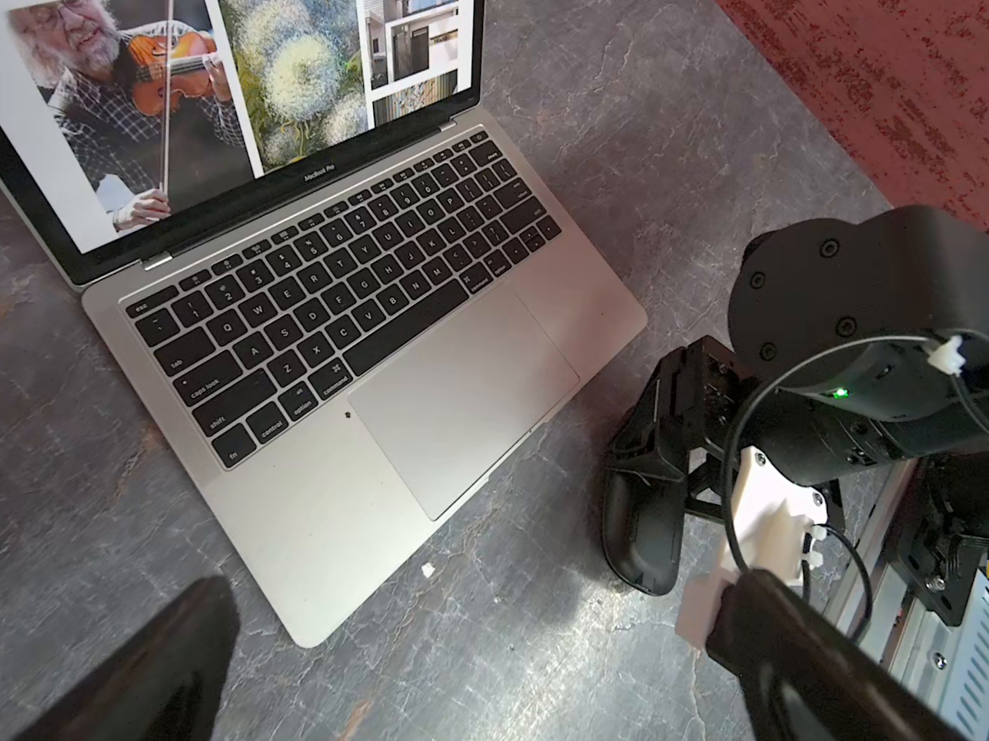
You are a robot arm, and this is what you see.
Which way is the laptop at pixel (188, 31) from the gripper, left or right?
A) left
B) right
-> A) left
Tell me the sideways distance I'd have to cover to line up with the trackpad. I need it in cm.
-> Left 1.4 cm.
From the gripper's perspective, how far above or below its aim is the laptop?
A) up 8.6 cm
B) down 8.6 cm
-> A) up 8.6 cm
